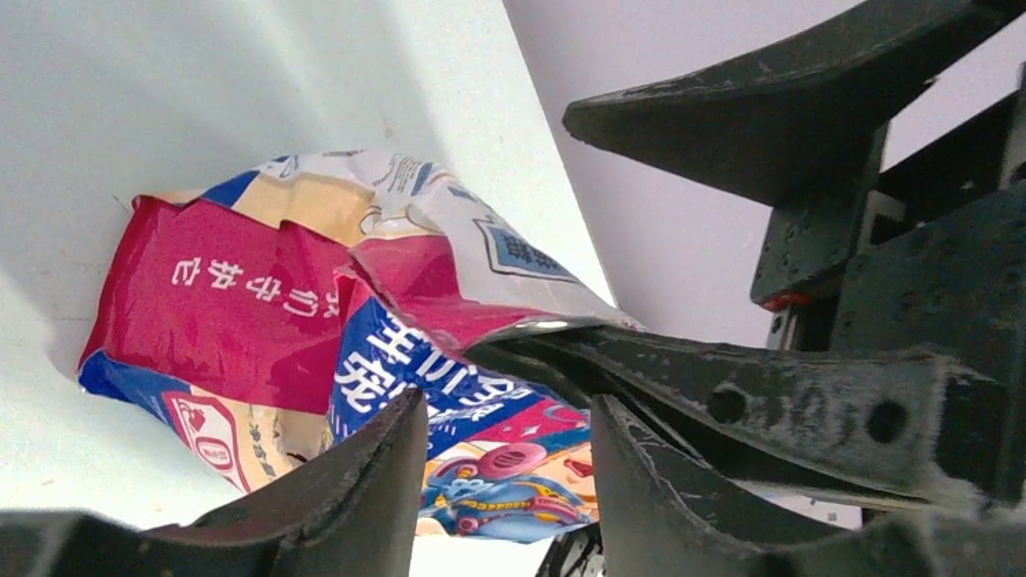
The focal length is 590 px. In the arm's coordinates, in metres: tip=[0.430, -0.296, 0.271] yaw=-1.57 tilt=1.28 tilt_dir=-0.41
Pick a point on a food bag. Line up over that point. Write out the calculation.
Food bag: at (311, 281)
Spot straight below the gripper: (506, 402)
Error right in the image: about 0.041 m, ignoring height (the point only appears left of the landing spot because of the viewpoint)
Error up in the image: about 0.065 m
Image right, in the arm's axes = (cos(yaw), sin(yaw)) = (cos(-1.57), sin(-1.57)) = (0.001, -1.000)
Image up, in the arm's axes = (-sin(yaw), cos(yaw)) = (1.000, 0.001)
Move = error right * image right + error up * image up = 0.041 * (0.001, -1.000) + 0.065 * (1.000, 0.001) = (0.065, -0.041) m
Target = tip + move = (0.430, -0.296) + (0.065, -0.041) = (0.495, -0.337) m
Distance to move = sqrt(0.065^2 + (-0.041)^2) = 0.077 m
Lined up already (within 0.02 m)? 0.077 >= 0.02, so no
